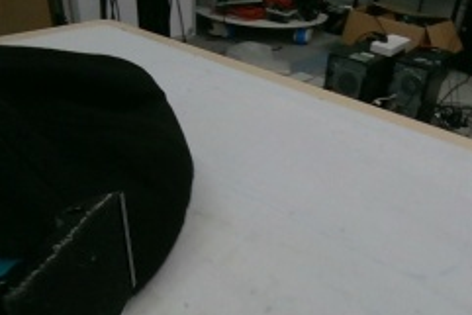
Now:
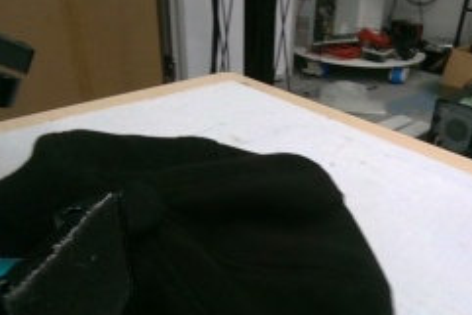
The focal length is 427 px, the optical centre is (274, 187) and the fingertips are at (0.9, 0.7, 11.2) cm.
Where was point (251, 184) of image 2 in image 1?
[59, 63]
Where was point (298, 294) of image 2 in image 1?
[101, 146]
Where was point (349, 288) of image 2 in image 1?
[144, 143]
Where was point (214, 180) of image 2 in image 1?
[22, 58]
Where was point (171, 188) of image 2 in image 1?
out of view
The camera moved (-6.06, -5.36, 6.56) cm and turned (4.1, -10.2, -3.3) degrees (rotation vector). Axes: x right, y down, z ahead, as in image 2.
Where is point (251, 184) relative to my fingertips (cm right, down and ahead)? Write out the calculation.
Same point in image 1: (59, 63)
Lens distortion: small
With the camera's turn undone = (59, 63) rotated by (-4.1, 10.2, 3.3) degrees = (156, 94)
Shift in x = 156 - 251 = -95 px
Pixels from centre = 156 - 274 = -118 px
Depth = (focal length × move right - pixels from centre × move ahead) / shift = (427 × (-6.06) - (-118) × 6.56) / (-95) = (-2587.62 - (-774.08)) / (-95) = -1813.54 / (-95) = 19.1 cm
Right of the camera = (x - centre x) × depth / focal length = (251 - 274) × 19.1 / 427 = -1.0 cm
Down from the camera = (y - centre y) × depth / focal length = (184 - 187) × 19.1 / 427 = -0.1 cm
Offset = (right, down, depth) - fingertips = (-1.0, -0.1, 19.1) - (0.9, 0.7, 11.2) = (-1.9, -0.8, 7.9) cm
Between the fingers? no
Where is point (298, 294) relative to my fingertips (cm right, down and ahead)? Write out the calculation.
Same point in image 1: (101, 146)
Lens distortion: small
With the camera's turn undone = (101, 146) rotated by (-4.1, 10.2, 3.3) degrees = (187, 171)
Shift in y = 171 - 294 = -123 px
Pixels from centre = 171 - 187 = -16 px
Depth = (focal length × move down - pixels from centre × move ahead) / shift = (427 × (-5.36) - (-16) × 6.56) / (-123) = (-2288.72 - (-104.96)) / (-123) = -2183.76 / (-123) = 17.8 cm
Right of the camera = (x - centre x) × depth / focal length = (298 - 274) × 17.8 / 427 = 1.0 cm
Down from the camera = (y - centre y) × depth / focal length = (294 - 187) × 17.8 / 427 = 4.5 cm
Offset = (right, down, depth) - fingertips = (1.0, 4.5, 17.8) - (0.9, 0.7, 11.2) = (0.1, 3.8, 6.6) cm
Between the fingers? no
